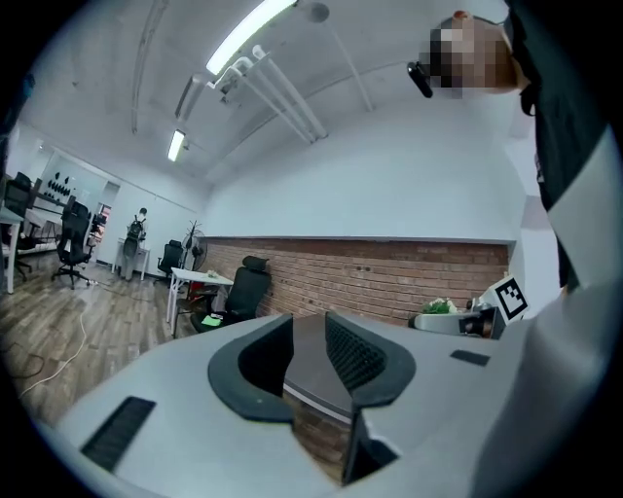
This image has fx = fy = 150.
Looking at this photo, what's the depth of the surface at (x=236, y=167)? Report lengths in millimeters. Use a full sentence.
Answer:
From the lens, the surface at (x=236, y=167) is about 3060 mm away.
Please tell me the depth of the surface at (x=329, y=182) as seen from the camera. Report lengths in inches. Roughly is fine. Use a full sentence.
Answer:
Measured from the camera, the surface at (x=329, y=182) is 56 in away.
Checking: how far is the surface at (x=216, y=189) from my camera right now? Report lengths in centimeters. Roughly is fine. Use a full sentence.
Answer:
The distance from the camera to the surface at (x=216, y=189) is 373 cm.
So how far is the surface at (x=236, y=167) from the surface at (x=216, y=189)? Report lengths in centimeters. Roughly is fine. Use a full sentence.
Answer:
The surface at (x=236, y=167) and the surface at (x=216, y=189) are 119 cm apart.
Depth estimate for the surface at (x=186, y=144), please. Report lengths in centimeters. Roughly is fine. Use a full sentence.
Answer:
The distance between the lens and the surface at (x=186, y=144) is 212 cm.
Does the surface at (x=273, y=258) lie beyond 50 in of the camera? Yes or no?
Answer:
Yes
